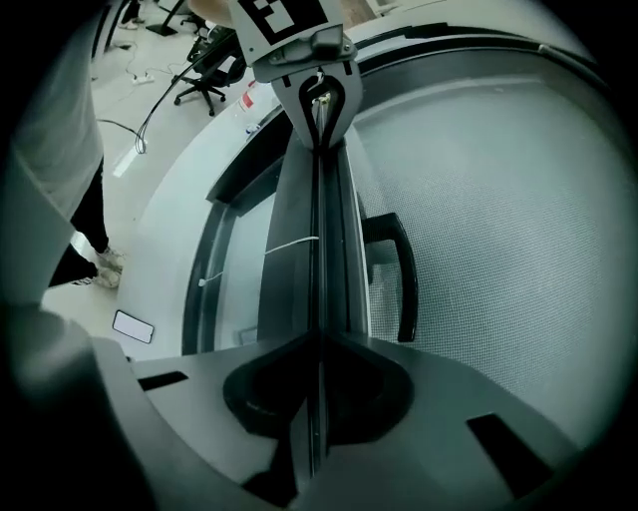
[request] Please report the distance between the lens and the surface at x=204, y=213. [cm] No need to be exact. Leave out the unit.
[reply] 64
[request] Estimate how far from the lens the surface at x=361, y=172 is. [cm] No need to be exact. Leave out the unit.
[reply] 25
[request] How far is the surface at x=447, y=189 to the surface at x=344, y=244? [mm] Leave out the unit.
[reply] 164
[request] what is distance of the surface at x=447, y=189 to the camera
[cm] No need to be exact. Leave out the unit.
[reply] 15
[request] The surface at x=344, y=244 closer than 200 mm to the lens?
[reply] Yep
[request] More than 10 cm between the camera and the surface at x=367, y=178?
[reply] Yep
